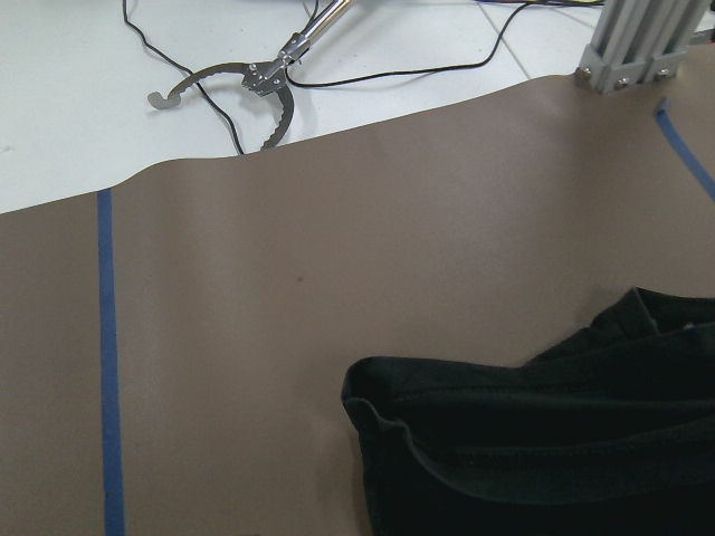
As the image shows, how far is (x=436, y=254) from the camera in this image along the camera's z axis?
1.087ft

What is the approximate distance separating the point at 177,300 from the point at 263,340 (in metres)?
0.063

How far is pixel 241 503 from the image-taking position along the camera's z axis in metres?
0.263

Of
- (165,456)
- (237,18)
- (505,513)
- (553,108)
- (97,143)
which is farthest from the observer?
(237,18)

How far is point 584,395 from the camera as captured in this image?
0.275 meters

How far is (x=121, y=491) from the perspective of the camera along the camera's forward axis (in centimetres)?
26.9

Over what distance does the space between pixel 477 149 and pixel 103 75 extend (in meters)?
0.471

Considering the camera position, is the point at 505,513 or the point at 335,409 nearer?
the point at 505,513

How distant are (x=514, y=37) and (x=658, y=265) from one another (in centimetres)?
38.6

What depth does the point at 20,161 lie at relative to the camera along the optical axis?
1.780 feet

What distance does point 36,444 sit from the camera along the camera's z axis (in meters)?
0.284

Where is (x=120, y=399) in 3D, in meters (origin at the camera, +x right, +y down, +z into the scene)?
(-0.135, 0.073, 0.294)

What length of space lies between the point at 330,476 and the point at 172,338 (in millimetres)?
125

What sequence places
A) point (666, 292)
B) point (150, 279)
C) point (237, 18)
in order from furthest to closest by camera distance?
point (237, 18) → point (150, 279) → point (666, 292)

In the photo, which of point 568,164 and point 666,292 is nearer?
point 666,292

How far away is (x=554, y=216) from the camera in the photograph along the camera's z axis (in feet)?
1.115

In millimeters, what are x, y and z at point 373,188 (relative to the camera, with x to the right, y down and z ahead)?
(11, -58, 361)

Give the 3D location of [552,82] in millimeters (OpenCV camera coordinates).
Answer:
(149, -145, 398)

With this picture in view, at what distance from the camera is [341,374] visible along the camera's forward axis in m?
0.295

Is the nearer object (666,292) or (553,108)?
(666,292)

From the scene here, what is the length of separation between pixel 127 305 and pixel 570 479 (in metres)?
0.270

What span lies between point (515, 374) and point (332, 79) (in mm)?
417

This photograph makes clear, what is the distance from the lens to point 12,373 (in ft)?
1.006
